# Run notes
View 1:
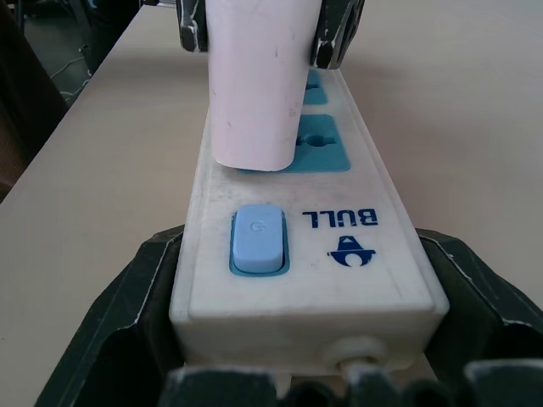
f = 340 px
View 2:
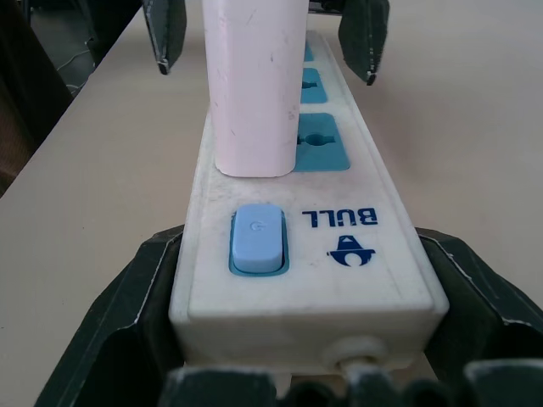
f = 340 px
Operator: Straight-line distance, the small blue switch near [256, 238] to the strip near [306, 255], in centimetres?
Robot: 1.1 cm
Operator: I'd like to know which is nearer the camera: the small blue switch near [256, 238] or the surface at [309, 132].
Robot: The small blue switch near [256, 238]
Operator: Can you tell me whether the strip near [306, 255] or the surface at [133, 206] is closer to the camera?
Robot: The strip near [306, 255]
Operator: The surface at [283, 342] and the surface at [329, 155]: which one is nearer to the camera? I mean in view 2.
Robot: The surface at [283, 342]
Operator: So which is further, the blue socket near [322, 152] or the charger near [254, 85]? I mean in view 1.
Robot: The blue socket
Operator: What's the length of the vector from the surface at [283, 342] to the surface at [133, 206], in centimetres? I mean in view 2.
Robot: 9.9 cm
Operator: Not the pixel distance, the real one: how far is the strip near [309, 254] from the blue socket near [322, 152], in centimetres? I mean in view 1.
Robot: 3.9 cm
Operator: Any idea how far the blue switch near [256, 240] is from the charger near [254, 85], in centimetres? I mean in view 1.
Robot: 3.7 cm
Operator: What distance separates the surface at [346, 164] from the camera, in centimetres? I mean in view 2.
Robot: 9.7 cm
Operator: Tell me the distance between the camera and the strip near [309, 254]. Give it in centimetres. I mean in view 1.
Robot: 7.4 cm
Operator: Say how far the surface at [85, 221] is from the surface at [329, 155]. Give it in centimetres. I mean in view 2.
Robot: 10.4 cm
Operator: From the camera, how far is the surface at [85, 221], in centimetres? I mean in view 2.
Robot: 13.8 cm
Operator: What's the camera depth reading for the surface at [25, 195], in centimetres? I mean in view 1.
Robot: 15.3 cm
